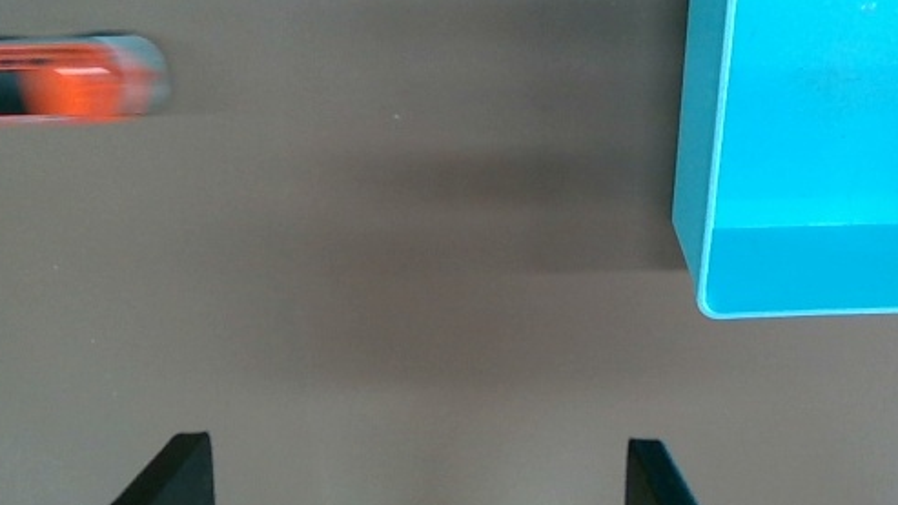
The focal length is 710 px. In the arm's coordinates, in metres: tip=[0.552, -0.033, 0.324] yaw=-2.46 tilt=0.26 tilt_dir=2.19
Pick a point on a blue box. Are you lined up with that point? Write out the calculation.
Blue box: at (866, 124)
Where the gripper would land: (458, 109)
Error right in the image: about 0.271 m
Error up in the image: about -0.010 m
Image right, in the arm's axes = (cos(yaw), sin(yaw)) = (cos(-2.46), sin(-2.46)) = (-0.777, -0.630)
Image up, in the arm's axes = (-sin(yaw), cos(yaw)) = (0.630, -0.777)
Move = error right * image right + error up * image up = 0.271 * (-0.777, -0.630) + (-0.010) * (0.630, -0.777) = (-0.217, -0.163) m
New position = tip + move = (0.552, -0.033) + (-0.217, -0.163) = (0.335, -0.196) m
Distance to move = sqrt((-0.217)^2 + (-0.163)^2) = 0.271 m
Lined up (within 0.02 m)? 0.271 >= 0.02, so no
